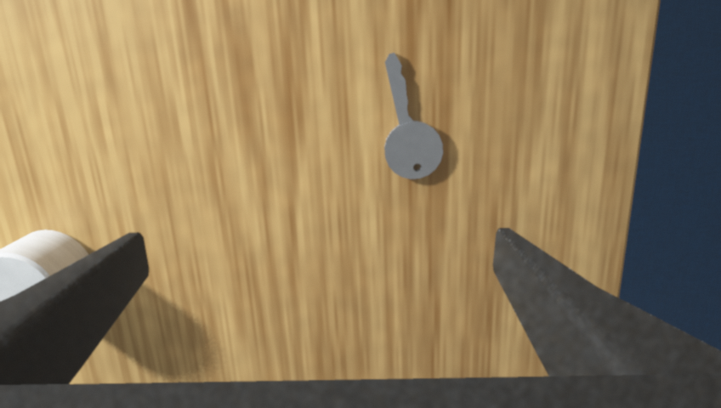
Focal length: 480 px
From the viewpoint of this photo, the key at pixel (409,133) is 22.2 centimeters away.
A straight line from the cylinder at pixel (36,259) to the key at pixel (409,133) would be 18.3 centimeters long.
Looking through the camera, the cylinder at pixel (36,259) is about 22.2 centimeters away.
As the crow flies, the spot at pixel (286,138) to the spot at pixel (167,364) is 14.9 centimeters.
